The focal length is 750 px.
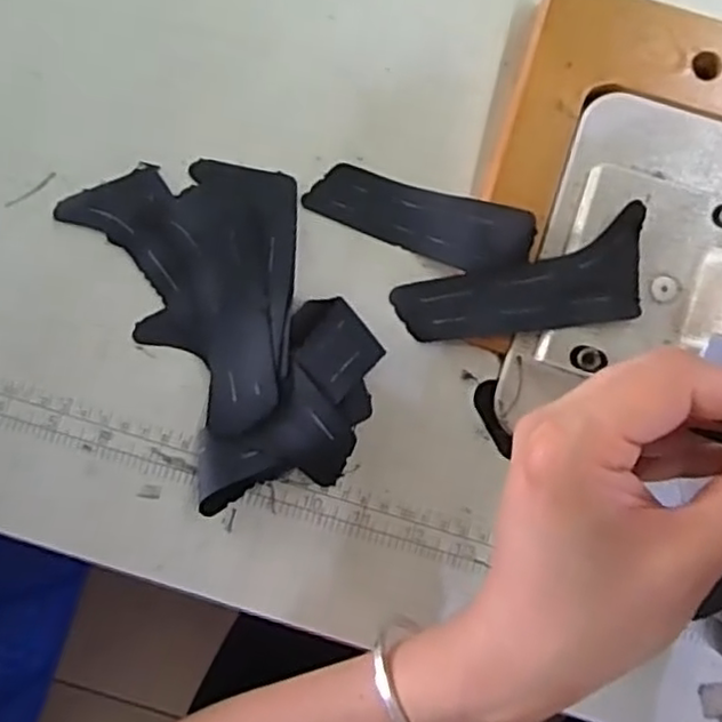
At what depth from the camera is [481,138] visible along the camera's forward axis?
388 mm

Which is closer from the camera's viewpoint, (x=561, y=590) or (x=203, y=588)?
(x=561, y=590)

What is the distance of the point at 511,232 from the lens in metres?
0.368

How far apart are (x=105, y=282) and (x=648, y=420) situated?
263 mm

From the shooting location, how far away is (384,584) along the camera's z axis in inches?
13.78

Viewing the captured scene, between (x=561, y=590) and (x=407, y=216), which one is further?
(x=407, y=216)

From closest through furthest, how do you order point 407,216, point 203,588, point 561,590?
point 561,590 → point 203,588 → point 407,216

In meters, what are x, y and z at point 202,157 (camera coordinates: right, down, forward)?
(-0.081, -0.104, 0.383)

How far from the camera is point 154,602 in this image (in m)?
1.129

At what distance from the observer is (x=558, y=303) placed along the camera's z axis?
0.358 m

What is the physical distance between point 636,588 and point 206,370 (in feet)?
0.724

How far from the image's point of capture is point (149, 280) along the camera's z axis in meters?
0.369

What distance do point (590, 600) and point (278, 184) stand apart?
0.252 meters

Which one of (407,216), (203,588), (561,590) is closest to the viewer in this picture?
(561,590)

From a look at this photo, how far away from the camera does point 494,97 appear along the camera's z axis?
1.288ft

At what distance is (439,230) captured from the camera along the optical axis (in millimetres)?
375

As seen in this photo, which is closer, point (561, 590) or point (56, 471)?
point (561, 590)

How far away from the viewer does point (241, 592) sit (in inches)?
13.61

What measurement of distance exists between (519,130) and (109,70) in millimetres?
213

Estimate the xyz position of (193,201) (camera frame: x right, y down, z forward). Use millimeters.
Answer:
(-84, -80, 378)

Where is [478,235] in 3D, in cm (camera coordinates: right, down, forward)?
(5.8, -6.2, 37.1)

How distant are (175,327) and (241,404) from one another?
0.175 ft

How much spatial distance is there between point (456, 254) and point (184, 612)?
953 millimetres
